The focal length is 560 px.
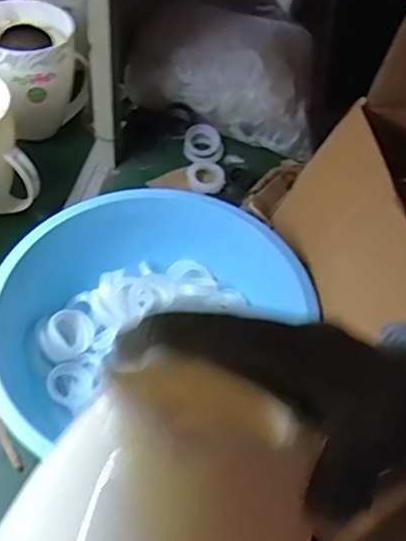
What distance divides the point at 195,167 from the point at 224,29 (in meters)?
0.23

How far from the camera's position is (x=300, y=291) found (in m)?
0.67

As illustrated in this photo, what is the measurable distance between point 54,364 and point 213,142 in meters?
0.50

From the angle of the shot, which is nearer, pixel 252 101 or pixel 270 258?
pixel 270 258

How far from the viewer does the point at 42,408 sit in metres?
0.67

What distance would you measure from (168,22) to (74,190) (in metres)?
0.33

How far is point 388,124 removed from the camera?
70.8cm

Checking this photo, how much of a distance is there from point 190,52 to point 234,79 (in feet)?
0.28

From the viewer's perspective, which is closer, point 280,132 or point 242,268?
point 242,268

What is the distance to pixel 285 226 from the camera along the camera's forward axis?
0.81 m

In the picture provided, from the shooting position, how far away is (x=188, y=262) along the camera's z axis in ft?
2.55

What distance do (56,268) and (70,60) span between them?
39.3cm

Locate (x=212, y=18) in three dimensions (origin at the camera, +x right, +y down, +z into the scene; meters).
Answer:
(0.014, -0.427, 0.963)

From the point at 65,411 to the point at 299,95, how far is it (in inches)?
25.62

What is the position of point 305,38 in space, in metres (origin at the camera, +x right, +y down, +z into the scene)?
(0.188, -0.429, 1.063)

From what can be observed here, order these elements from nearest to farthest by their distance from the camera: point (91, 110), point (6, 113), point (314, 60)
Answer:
point (6, 113)
point (91, 110)
point (314, 60)

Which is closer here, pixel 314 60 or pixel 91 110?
pixel 91 110

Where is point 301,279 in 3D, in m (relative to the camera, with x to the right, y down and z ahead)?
(0.113, 0.010, 0.654)

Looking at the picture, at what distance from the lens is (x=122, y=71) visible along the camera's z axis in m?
0.99

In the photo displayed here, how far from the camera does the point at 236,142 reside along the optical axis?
1.04 meters

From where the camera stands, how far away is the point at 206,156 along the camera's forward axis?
0.98 metres

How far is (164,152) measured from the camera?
1.06 meters

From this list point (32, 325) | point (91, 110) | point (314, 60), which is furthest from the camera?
point (314, 60)
